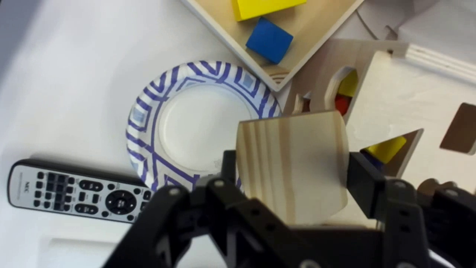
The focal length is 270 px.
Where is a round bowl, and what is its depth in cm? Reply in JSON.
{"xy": [205, 127], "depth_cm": 28.2}
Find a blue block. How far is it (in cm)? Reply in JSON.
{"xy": [269, 40], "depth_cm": 24.6}
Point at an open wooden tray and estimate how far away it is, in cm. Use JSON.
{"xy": [323, 15], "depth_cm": 25.9}
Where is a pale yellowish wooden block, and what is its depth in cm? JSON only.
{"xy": [291, 163], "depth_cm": 15.6}
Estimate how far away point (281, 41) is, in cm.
24.6
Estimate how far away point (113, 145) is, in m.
0.276
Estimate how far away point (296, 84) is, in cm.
28.7
